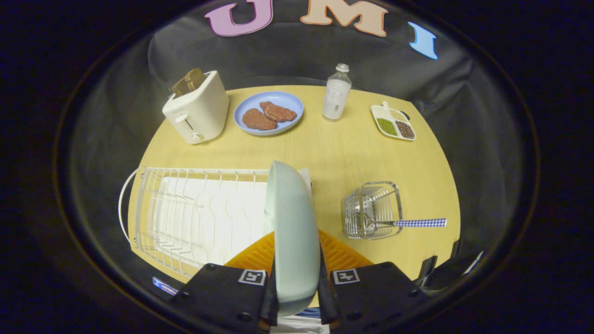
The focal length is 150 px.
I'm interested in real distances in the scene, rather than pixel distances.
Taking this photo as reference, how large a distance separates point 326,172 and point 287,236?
0.904 ft

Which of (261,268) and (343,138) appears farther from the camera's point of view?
(343,138)

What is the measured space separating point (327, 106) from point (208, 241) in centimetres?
47.9

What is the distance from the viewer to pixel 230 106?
437 mm

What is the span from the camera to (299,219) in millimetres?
88

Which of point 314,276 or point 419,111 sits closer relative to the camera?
point 314,276

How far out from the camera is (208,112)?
28.8 cm

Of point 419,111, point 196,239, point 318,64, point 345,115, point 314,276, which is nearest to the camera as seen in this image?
point 314,276

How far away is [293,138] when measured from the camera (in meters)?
0.380

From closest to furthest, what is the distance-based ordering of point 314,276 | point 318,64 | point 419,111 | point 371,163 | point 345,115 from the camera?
point 314,276 → point 371,163 → point 345,115 → point 318,64 → point 419,111

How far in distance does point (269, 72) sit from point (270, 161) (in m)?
0.549

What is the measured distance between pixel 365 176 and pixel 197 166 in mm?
427

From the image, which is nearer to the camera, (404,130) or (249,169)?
(249,169)

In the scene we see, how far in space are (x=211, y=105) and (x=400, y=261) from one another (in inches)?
25.56

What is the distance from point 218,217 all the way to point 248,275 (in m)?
0.268

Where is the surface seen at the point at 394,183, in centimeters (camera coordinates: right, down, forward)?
(16.4, 2.2, 23.1)

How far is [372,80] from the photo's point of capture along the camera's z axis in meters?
0.540

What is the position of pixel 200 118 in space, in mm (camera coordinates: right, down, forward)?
(-236, -148, 279)

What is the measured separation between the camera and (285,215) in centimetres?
8.5

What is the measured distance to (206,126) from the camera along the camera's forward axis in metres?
0.311

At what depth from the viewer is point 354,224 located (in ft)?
0.808

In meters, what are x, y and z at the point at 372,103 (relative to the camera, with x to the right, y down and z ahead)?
(0.278, -0.312, 0.484)

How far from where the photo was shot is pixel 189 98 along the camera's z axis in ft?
0.747
